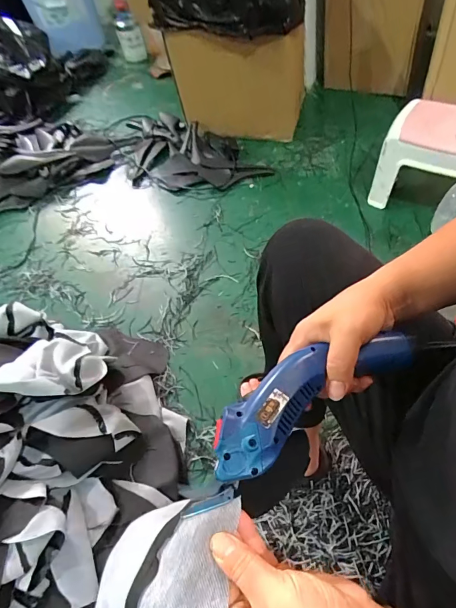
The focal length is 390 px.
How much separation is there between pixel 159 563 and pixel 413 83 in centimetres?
169.8

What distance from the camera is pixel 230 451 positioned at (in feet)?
0.881

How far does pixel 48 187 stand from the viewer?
4.357ft

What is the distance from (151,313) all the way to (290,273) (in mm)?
574

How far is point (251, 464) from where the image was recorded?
26.4 cm

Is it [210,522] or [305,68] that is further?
[305,68]

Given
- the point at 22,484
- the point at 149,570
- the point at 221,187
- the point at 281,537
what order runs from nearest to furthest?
the point at 149,570, the point at 281,537, the point at 22,484, the point at 221,187

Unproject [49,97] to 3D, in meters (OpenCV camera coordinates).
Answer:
(-0.597, -0.702, 1.576)

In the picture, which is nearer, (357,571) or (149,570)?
(149,570)

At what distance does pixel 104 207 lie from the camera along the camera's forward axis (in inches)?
50.49

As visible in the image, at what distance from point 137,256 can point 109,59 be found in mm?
1008

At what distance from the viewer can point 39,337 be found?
975 mm

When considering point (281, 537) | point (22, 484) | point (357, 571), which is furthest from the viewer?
point (22, 484)

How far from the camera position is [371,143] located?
1.283 meters

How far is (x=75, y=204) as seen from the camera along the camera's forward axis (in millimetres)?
1310

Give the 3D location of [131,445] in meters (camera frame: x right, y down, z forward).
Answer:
(-0.184, 0.284, 0.776)

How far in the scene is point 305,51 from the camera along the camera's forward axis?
136.6 centimetres

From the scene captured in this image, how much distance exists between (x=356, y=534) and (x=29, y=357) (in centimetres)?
70.8

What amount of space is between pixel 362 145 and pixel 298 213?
12.95 inches

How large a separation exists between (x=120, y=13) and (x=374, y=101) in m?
0.976

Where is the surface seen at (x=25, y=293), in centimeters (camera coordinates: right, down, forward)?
(-50.6, -1.3, 110.5)

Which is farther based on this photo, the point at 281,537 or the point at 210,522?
the point at 281,537

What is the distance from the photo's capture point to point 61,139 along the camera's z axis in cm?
139.8
